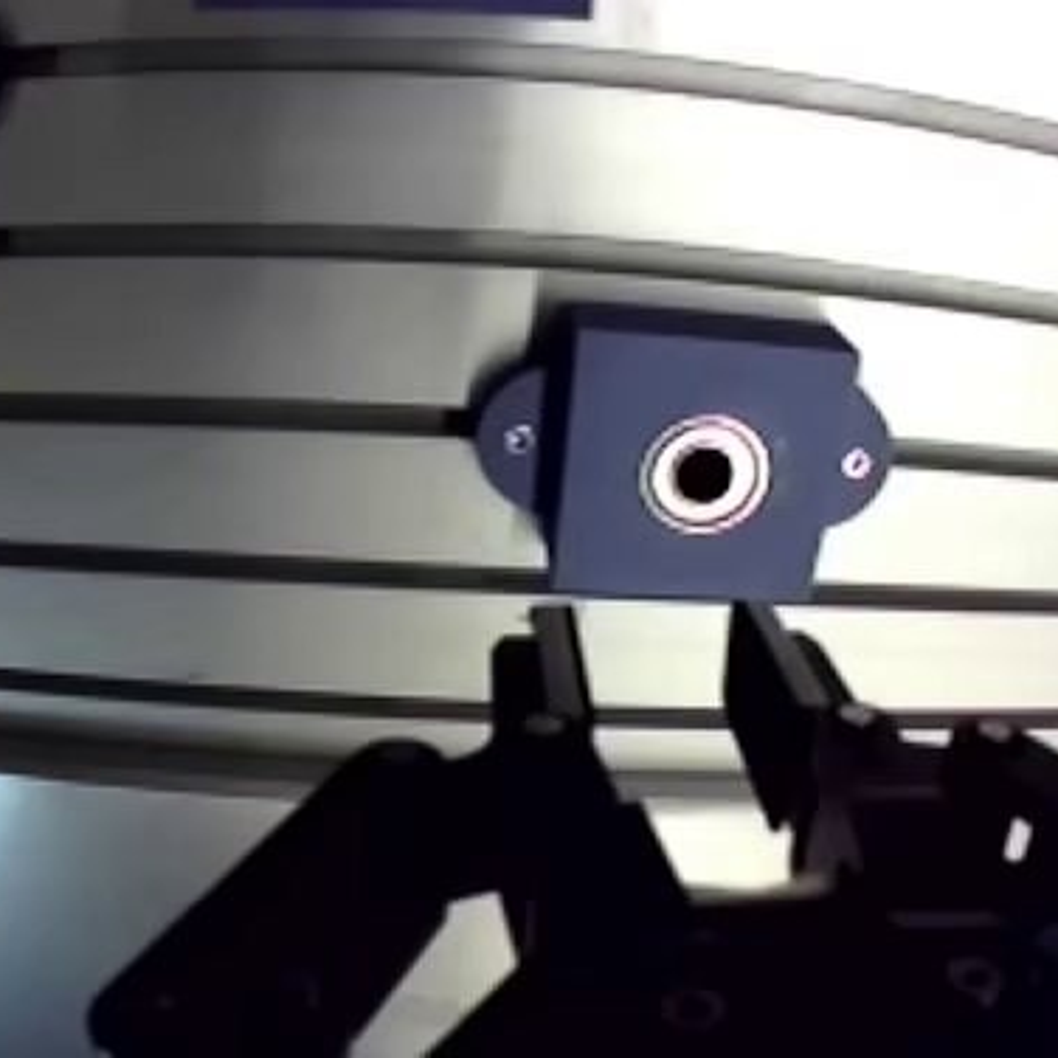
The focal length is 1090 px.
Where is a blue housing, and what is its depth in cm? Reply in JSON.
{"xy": [614, 395], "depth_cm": 26.8}
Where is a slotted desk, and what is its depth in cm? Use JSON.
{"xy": [122, 474], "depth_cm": 30.7}
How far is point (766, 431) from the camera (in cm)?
27.2
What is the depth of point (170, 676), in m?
0.342
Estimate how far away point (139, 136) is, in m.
0.258
